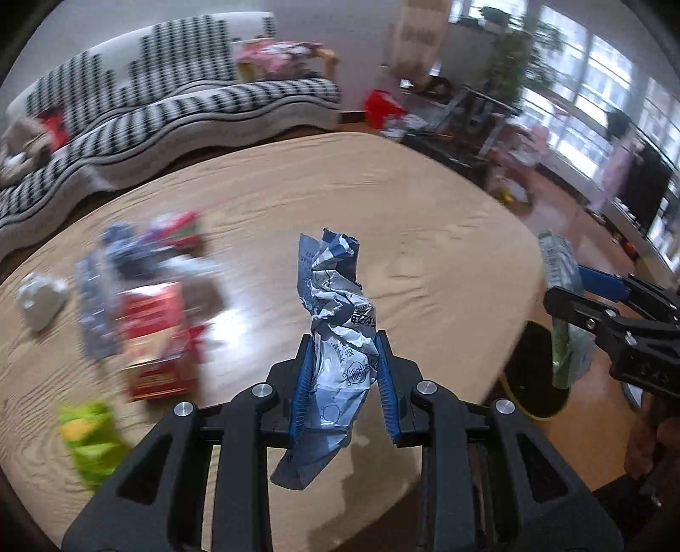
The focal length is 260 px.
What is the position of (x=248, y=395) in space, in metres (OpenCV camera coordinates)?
(-0.029, 0.038, 0.073)

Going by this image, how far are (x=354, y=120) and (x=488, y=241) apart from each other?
6.956ft

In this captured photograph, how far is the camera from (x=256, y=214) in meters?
0.315

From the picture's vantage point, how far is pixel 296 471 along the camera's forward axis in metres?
0.086

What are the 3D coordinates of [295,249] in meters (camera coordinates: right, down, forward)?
(-0.050, -0.028, 0.280)

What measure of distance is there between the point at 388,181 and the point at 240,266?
0.282m

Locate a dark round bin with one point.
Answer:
(535, 382)

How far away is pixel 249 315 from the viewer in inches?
8.66

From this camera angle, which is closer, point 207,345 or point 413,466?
point 413,466

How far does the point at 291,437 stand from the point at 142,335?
0.166 metres

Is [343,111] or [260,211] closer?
[260,211]

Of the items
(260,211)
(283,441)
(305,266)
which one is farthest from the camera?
(260,211)

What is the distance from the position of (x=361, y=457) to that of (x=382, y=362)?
0.361 feet

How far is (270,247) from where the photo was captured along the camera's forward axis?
0.278 metres

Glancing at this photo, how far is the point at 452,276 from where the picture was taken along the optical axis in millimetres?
283

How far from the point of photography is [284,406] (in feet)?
0.238

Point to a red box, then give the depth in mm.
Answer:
(155, 340), 157 mm

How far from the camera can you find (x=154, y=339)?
15.7cm

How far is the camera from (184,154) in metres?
0.685
